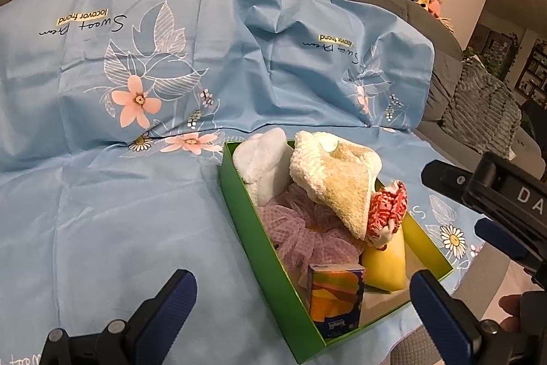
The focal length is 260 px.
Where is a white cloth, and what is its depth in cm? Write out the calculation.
Position in the image: (263, 163)
Opposite edges: (252, 135), (281, 192)
Span in the image = √((281 − 252)² + (192 − 135)²) = 64 px
Real span ≈ 7.5 cm
Depth = focal length × real span ÷ span in the image = 260 × 7.5 ÷ 64 = 30.5 cm
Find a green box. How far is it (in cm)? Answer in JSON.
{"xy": [243, 213], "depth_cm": 27.8}
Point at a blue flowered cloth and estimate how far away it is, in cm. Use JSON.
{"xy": [95, 197], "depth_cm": 27.5}
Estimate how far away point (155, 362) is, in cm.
6.5
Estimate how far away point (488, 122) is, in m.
0.981
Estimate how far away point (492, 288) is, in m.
0.393
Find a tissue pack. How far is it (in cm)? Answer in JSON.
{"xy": [336, 299], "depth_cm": 21.9}
